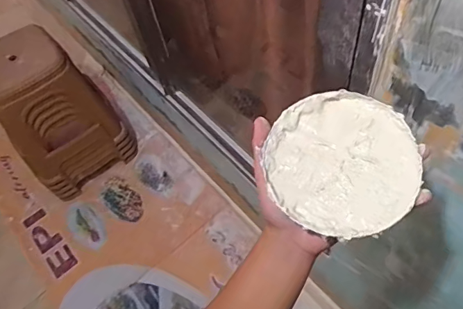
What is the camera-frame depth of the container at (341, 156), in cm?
42.5
